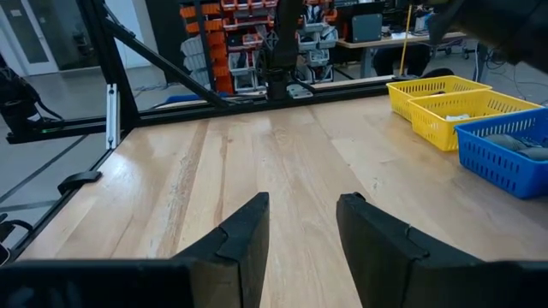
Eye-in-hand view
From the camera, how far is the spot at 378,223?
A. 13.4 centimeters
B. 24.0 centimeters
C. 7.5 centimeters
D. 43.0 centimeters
C.
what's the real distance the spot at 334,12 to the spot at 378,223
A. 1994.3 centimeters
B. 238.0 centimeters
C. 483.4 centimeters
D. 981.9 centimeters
B.
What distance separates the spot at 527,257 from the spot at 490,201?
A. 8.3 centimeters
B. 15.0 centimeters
A.
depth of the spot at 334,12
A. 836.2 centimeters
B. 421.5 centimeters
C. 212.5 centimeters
C.
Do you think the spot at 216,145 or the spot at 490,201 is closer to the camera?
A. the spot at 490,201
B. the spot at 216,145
A.
